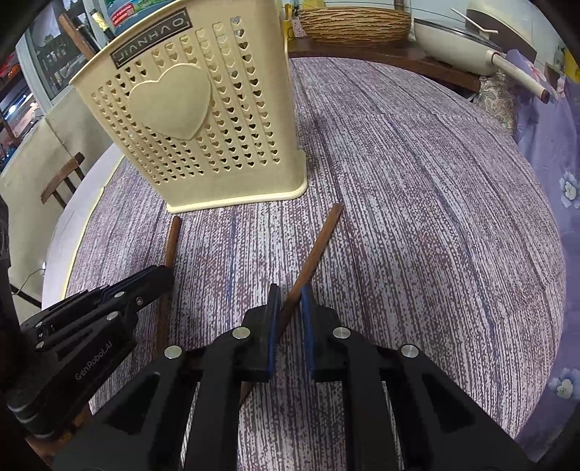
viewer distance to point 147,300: 114 mm
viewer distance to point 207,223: 173 mm
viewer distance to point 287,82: 101 mm
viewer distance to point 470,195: 145 mm
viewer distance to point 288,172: 154 mm
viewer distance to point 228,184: 162 mm
